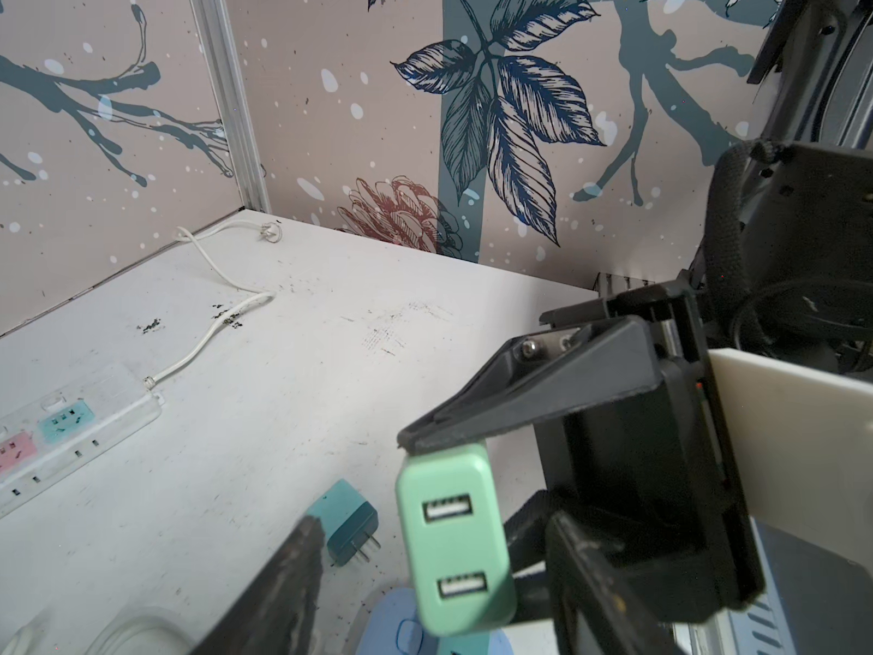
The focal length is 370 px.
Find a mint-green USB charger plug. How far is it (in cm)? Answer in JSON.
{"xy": [444, 485], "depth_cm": 9.3}
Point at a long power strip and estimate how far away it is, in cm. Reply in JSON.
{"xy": [84, 426], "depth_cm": 33.2}
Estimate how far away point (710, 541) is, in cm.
10.9
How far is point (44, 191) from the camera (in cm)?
49.8
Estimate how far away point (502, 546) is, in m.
0.092
